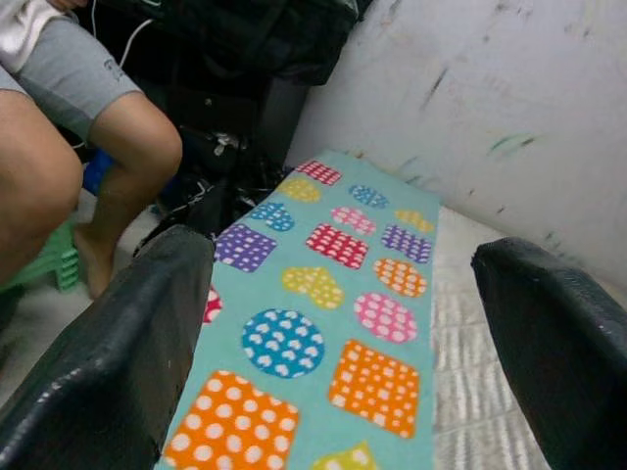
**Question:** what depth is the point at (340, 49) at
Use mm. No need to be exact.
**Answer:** Roughly 1070 millimeters from the viewpoint.

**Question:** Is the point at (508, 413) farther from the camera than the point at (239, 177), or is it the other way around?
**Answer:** The farther one is the point at (239, 177).

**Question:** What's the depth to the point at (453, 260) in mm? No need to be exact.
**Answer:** I'd estimate 1000 millimeters.

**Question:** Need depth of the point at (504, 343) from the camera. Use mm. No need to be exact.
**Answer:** 90 millimeters or so.

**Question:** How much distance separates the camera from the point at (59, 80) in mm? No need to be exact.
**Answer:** It's about 683 millimeters away.

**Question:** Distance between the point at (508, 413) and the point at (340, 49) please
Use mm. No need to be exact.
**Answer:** Best guess: 922 millimeters.

